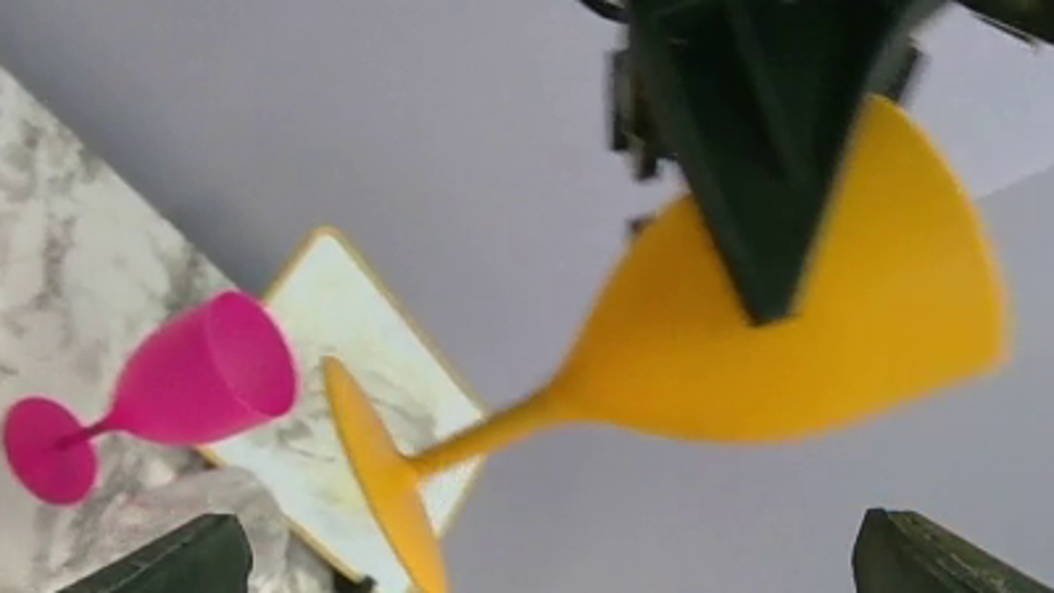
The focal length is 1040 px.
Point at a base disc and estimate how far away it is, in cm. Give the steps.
Position in the image: (51, 470)
Opposite edges: (23, 399), (74, 501)
Size in pixels = sqrt((74 - 23)^2 + (501 - 399)^2) = 114 px
Real size: about 7.2 cm
Depth = focal length * real size / size in pixels = 1040 * 7.2 / 114 = 65.7 cm
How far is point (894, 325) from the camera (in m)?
0.263
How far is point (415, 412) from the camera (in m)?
0.940
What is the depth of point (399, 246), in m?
1.000
